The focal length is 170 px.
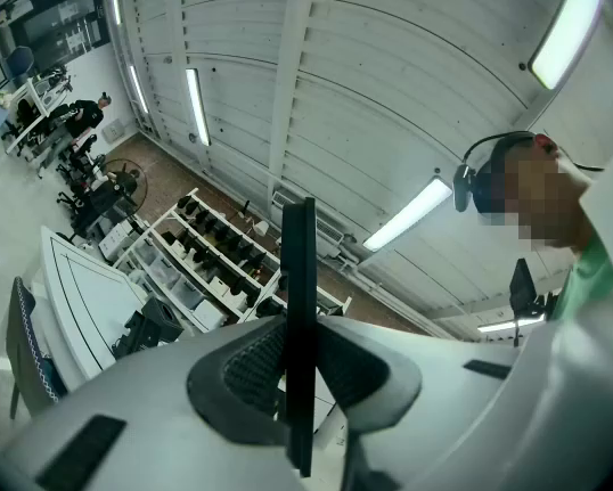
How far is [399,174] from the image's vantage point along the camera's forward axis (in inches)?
65.66

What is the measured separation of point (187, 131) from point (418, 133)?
182.77 inches

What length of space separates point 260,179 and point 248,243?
1397 millimetres

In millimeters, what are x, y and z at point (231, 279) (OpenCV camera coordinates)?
(-1259, 596, 2763)

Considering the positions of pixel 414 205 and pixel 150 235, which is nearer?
pixel 414 205

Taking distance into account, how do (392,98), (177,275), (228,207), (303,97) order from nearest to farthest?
(392,98), (303,97), (177,275), (228,207)

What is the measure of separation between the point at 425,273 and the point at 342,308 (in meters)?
1.527

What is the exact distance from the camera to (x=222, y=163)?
342.7 cm

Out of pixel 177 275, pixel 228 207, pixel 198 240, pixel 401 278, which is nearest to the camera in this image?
pixel 177 275

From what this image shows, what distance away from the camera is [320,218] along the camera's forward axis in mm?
2693

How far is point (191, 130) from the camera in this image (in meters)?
2.897

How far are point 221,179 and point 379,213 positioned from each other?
3.848 m

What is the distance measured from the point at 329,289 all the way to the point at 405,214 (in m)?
2.041

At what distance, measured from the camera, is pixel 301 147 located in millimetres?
2082

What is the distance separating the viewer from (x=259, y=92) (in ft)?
5.519

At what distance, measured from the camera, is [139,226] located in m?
2.545

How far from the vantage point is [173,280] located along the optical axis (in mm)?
2068

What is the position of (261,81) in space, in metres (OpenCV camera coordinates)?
(-0.540, -2.011, 1.535)

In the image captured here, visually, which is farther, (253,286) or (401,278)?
(401,278)

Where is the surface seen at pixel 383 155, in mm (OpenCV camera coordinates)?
(829, -943, 1603)

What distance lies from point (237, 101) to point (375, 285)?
370.1 centimetres

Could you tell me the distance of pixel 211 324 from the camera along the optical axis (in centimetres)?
195.3

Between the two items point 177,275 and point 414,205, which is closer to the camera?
point 414,205
